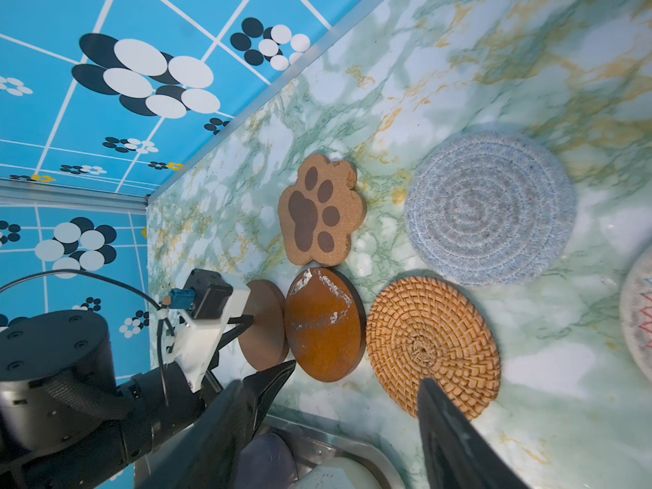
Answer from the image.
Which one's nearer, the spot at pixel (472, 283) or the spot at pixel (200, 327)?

the spot at pixel (472, 283)

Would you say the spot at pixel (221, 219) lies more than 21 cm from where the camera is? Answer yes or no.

yes

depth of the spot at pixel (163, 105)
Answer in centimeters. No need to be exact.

~43 cm

